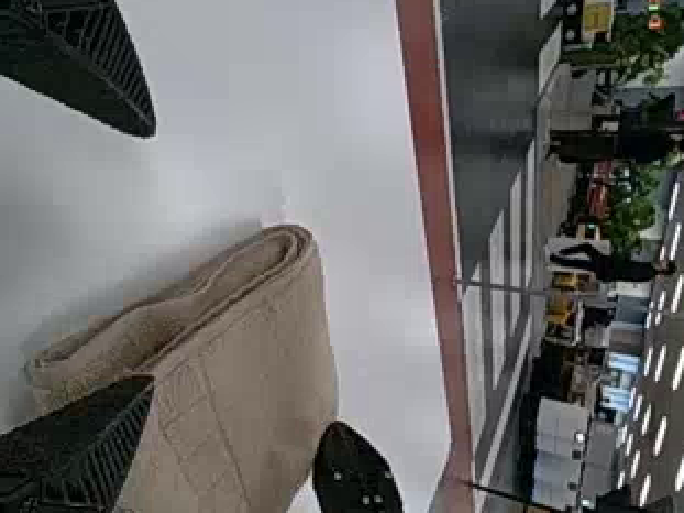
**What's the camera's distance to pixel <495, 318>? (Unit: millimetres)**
5122 mm from the camera.

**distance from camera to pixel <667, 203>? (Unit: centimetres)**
It's 896.5 cm away.

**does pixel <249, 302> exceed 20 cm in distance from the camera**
Yes

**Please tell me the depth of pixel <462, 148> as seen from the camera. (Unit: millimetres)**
Estimated at 3437 mm.

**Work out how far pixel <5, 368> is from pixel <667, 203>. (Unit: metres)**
I get 10.867 m.

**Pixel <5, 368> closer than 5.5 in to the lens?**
No

